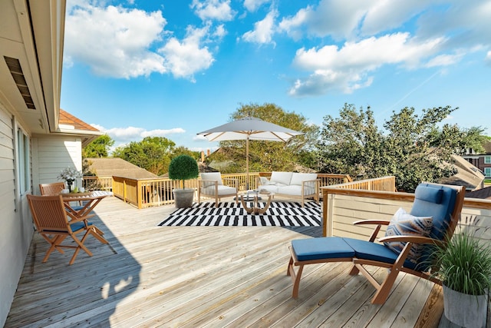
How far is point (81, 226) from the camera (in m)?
3.26
